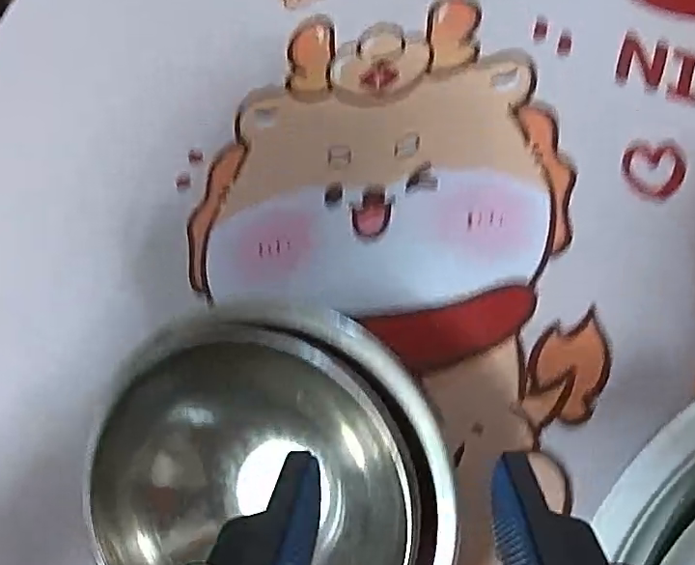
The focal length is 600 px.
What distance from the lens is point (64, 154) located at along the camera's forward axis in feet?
1.092

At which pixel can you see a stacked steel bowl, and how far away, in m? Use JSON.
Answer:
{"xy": [185, 454], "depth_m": 0.212}

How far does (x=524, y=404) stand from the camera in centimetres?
22.9

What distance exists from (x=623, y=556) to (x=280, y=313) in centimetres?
15.8

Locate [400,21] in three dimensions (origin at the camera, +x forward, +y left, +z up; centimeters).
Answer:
(28.8, -2.5, 13.7)

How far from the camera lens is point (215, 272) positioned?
281 millimetres

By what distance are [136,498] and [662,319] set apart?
22.6 cm

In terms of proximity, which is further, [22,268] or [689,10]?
[22,268]

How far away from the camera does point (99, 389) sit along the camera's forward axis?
0.938 feet

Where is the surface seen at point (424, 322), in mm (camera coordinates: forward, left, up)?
(248, -32, -17)

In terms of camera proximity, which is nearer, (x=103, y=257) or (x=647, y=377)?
(x=647, y=377)

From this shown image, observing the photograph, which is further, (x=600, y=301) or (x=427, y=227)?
(x=427, y=227)

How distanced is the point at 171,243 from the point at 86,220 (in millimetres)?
65

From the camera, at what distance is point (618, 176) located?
0.239 meters

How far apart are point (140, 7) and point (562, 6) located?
264 mm

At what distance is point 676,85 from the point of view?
0.789ft

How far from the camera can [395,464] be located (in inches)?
7.25

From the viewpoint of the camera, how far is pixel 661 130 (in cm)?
23.8
